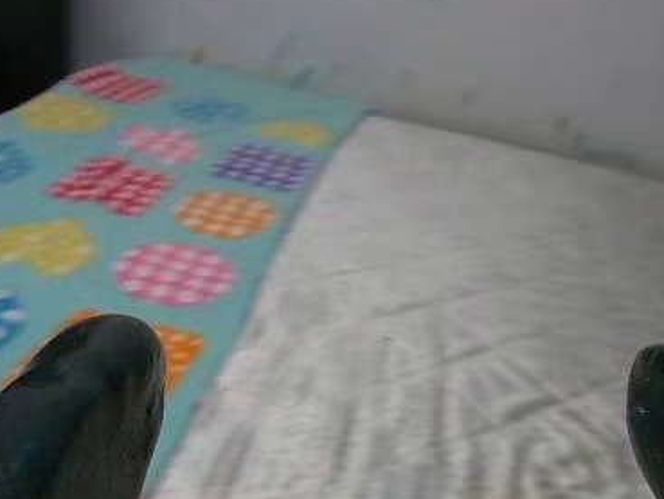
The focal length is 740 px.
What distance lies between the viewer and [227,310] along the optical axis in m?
0.743

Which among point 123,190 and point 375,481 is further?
point 123,190

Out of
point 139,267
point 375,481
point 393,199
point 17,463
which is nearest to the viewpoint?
point 17,463

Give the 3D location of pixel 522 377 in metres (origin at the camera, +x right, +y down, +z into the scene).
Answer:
(0.191, 0.128, 0.719)

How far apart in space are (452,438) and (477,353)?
14.2cm

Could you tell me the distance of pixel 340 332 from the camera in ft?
2.429

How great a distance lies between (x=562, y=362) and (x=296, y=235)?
354 mm

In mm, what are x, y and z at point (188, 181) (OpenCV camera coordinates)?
(-189, -88, 986)

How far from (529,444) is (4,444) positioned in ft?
2.034

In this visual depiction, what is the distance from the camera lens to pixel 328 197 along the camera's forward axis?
3.357 feet

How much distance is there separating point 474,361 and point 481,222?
34.5 centimetres

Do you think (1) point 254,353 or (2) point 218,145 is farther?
(2) point 218,145

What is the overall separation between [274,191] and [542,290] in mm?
376

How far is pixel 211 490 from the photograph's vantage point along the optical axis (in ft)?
1.741

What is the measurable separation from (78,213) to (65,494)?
2.772 ft

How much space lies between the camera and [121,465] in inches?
3.29

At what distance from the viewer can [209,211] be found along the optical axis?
36.37 inches

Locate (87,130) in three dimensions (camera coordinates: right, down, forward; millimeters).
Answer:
(-344, -165, 1063)

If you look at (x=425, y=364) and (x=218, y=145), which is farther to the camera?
(x=218, y=145)

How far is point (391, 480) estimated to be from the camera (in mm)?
565

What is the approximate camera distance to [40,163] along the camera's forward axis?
95.9 cm

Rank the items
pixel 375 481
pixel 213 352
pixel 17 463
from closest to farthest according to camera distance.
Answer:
pixel 17 463
pixel 375 481
pixel 213 352

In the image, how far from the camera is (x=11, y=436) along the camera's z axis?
67mm
